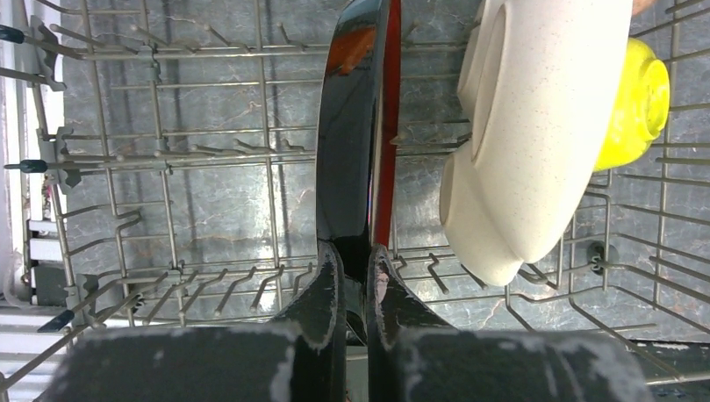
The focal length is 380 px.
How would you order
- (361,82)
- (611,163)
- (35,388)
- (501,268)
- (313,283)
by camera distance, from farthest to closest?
(35,388), (611,163), (501,268), (361,82), (313,283)

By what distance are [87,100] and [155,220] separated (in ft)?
0.400

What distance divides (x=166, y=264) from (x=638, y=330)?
0.526 m

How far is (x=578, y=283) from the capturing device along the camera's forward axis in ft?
1.361

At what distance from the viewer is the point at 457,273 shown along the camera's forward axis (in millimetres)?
400

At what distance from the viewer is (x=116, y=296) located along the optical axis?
37.3 cm

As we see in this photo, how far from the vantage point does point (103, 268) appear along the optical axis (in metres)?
0.370

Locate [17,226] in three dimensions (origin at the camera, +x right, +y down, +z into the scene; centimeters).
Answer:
(-33.1, 2.4, 37.8)

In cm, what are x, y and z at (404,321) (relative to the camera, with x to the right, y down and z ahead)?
(1.0, 2.4, 7.5)

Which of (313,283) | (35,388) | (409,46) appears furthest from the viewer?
(35,388)

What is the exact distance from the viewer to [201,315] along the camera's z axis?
0.384m

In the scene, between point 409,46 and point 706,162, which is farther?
point 706,162

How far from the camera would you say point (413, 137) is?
0.370m

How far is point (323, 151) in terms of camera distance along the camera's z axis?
140mm

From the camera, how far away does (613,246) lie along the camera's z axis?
1.348 feet

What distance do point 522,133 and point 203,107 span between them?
295mm

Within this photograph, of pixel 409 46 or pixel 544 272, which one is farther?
pixel 544 272

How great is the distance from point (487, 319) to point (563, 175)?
1.016ft

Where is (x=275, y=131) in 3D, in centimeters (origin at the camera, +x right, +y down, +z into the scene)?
(-7.5, -6.6, 36.0)

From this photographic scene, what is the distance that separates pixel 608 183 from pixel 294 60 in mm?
325

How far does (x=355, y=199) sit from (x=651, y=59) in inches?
10.65

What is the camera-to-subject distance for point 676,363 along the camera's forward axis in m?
0.440

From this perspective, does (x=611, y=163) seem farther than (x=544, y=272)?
No
